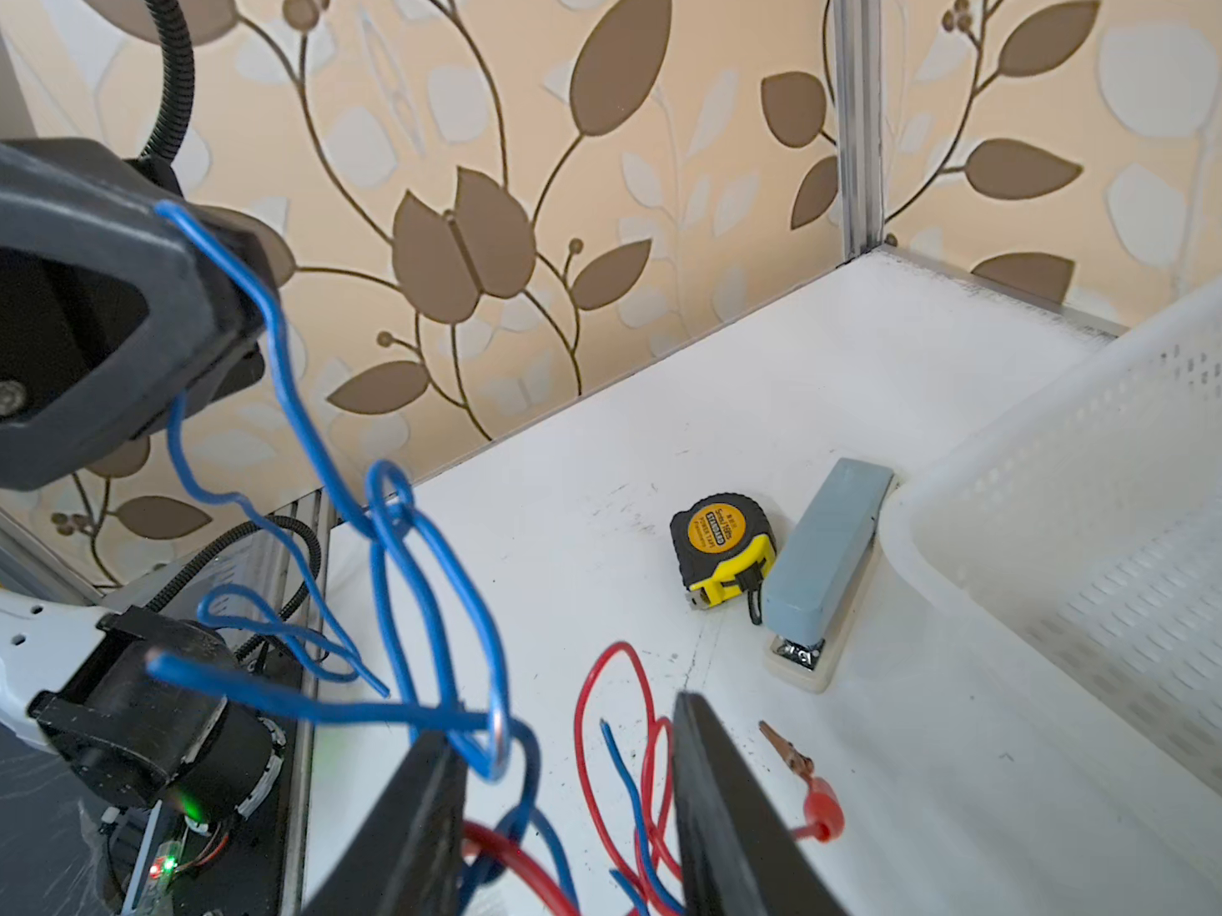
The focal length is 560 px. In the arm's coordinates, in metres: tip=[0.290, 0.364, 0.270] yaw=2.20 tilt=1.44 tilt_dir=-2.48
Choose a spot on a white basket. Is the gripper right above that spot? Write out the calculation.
White basket: at (1129, 531)
Spot straight below the gripper: below the image
Gap right in the image ≈ 0.277 m
Gap up in the image ≈ 0.182 m
Image right, in the arm's axes = (cos(yaw), sin(yaw)) = (cos(2.20), sin(2.20)) = (-0.589, 0.808)
Image up, in the arm's axes = (-sin(yaw), cos(yaw)) = (-0.808, -0.589)
Move = gap right × image right + gap up × image up = 0.277 × (-0.589, 0.808) + 0.182 × (-0.808, -0.589) = (-0.310, 0.117) m
Goal = tip + move = (0.290, 0.364) + (-0.310, 0.117) = (-0.020, 0.481) m
Distance to move = √((-0.310)² + 0.117²) = 0.331 m
Lined up (within 0.02 m)? 0.331 ≥ 0.02, so no
